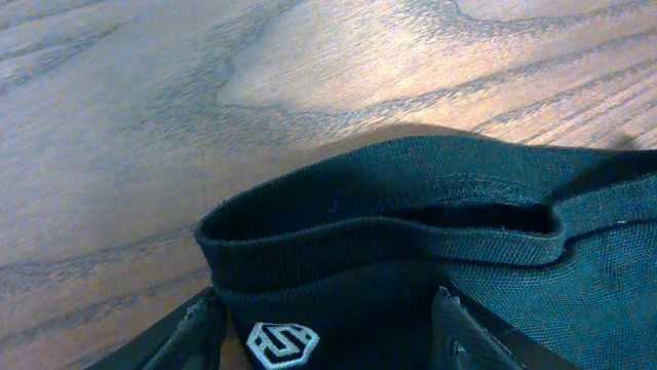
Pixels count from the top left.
Q: What's the left-right separation from the fingertips to the black fabric at (516, 222)?
1) 62 millimetres left
2) 62 millimetres right
A: 2
Q: Let me know the depth of the black fabric at (516, 222).
1) 173 millimetres
2) 109 millimetres
3) 274 millimetres
A: 2
Q: Q: how far are the fingertips from the white logo (millimeters)?
A: 16 millimetres
